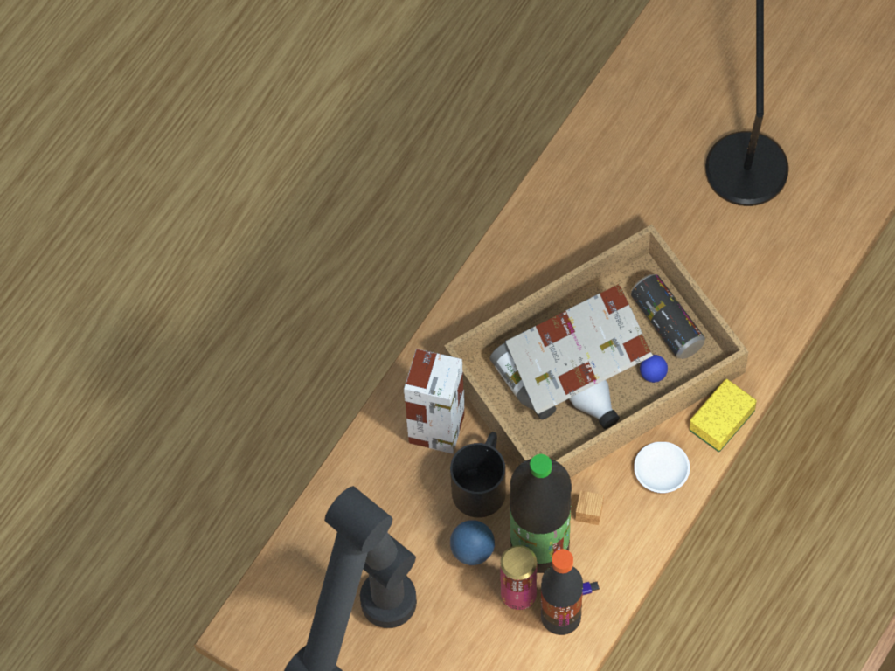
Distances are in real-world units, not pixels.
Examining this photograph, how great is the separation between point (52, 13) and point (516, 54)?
35.31 inches

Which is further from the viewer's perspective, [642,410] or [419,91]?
[419,91]

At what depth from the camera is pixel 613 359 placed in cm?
445.9

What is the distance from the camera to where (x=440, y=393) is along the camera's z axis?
14.263ft

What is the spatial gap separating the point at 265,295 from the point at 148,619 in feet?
2.149

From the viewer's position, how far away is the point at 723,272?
4646mm

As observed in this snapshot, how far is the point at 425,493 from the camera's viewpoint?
14.755 feet

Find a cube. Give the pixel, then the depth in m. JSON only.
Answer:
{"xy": [589, 508], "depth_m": 4.442}

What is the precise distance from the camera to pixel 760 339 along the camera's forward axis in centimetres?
459.4

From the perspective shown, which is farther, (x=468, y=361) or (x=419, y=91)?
(x=419, y=91)

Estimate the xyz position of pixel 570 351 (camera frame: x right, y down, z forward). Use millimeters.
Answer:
(185, 24, 4489)

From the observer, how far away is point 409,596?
14.399 feet

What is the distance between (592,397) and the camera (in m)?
4.496

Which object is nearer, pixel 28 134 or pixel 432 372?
pixel 432 372

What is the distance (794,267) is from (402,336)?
992 mm

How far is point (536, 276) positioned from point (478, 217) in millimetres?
876

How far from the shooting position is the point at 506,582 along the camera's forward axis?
14.184ft

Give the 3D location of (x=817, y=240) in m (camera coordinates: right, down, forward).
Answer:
(0.579, -0.148, 4.666)
